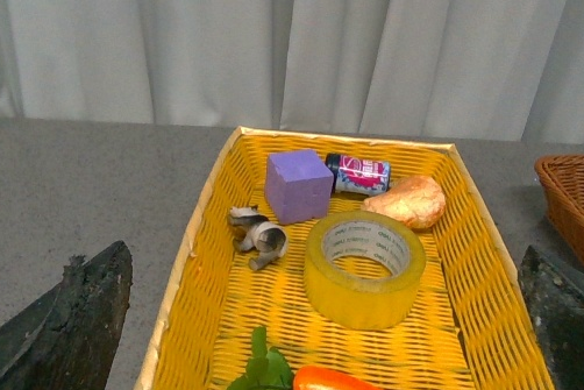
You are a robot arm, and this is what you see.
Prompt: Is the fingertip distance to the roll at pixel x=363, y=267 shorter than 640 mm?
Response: Yes.

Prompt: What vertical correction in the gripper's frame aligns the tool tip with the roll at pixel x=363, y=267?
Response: Down 256 mm.

